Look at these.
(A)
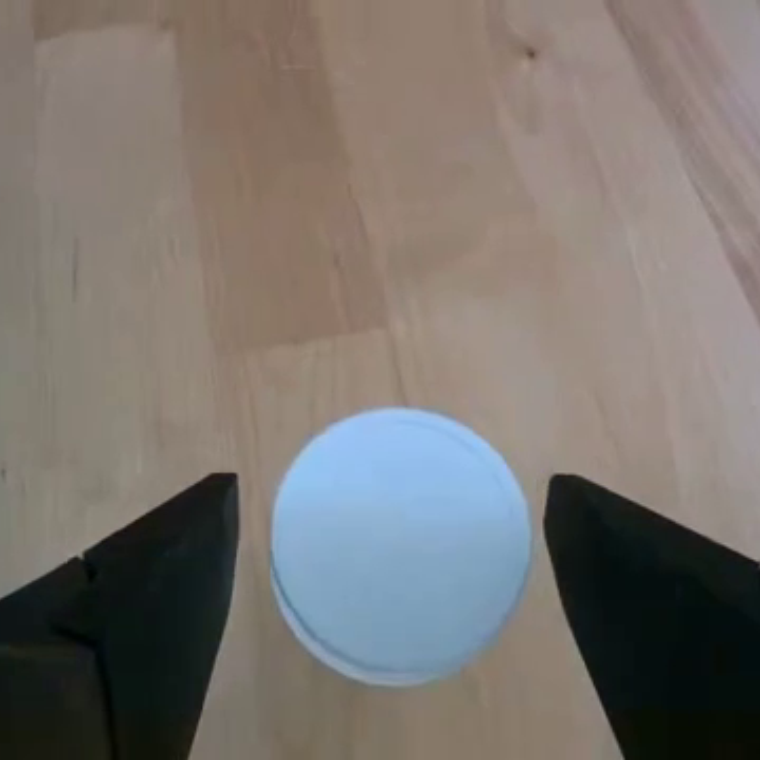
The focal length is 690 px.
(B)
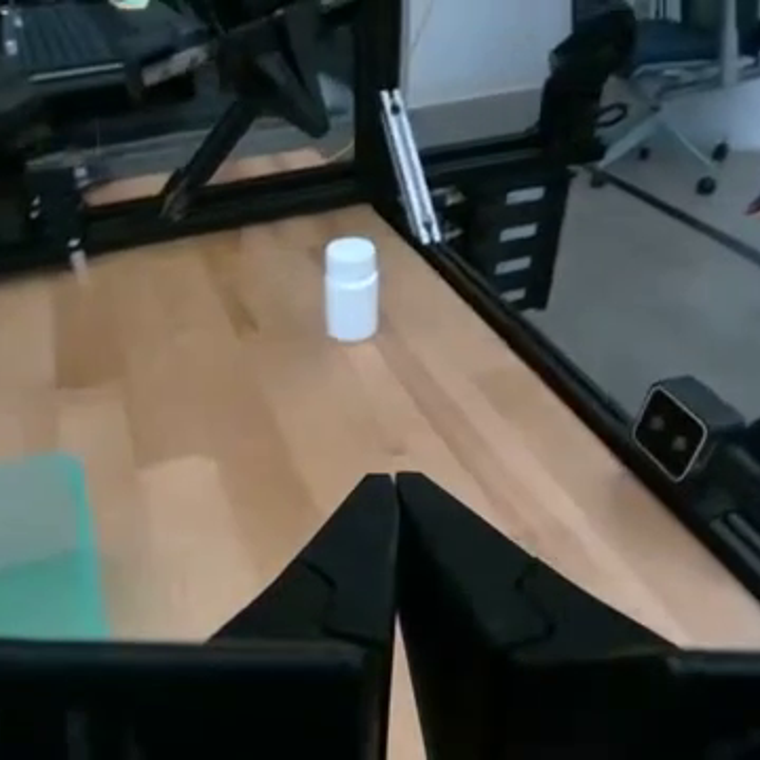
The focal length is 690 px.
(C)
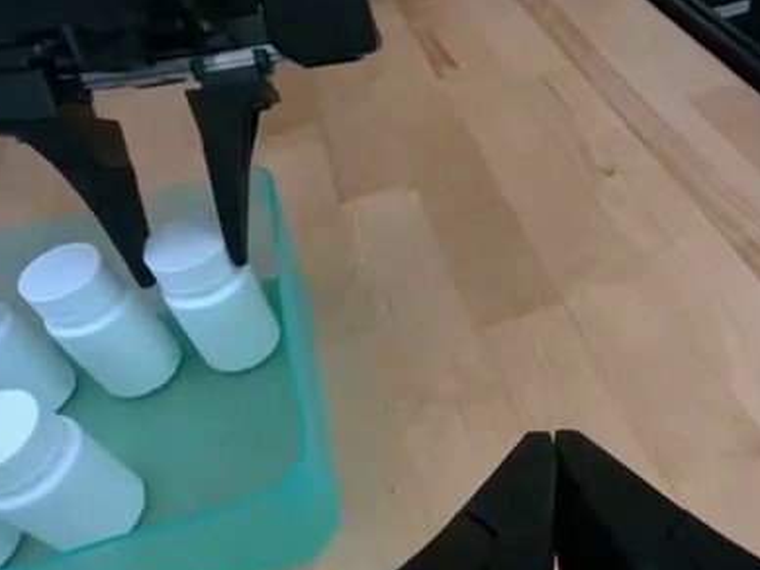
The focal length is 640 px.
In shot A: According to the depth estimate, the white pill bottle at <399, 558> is 9.3 cm from the camera.
